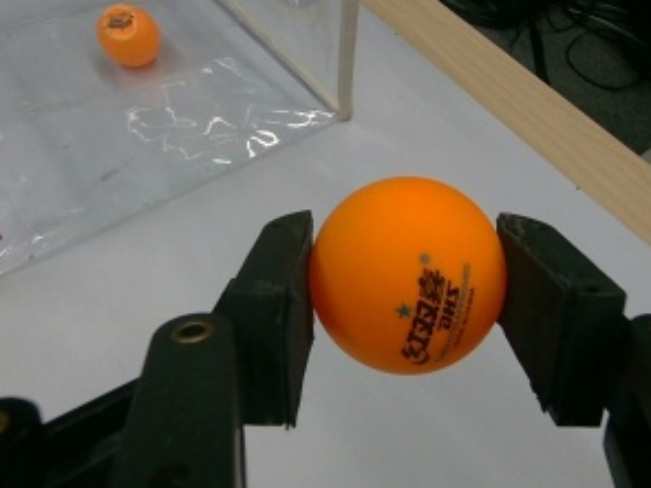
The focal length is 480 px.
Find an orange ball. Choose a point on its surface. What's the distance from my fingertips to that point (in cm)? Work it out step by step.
Where the fingertips would meet: pixel (403, 250), depth ≈ 11.2 cm
Orange ball: pixel (126, 29), depth ≈ 32.3 cm
Forward = object depth - fingertip depth = 32.3 - 11.2 = 21.1 cm
Right of the fingertips ≈ -17.0 cm
Down from the fingertips ≈ -13.7 cm
Total distance = √(forward² + right² + down²) = √(21.1² + (-17.0)² + (-13.7)²) = 30.4 cm
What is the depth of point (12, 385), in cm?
22.0
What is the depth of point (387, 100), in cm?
36.2
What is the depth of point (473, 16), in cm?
155.0
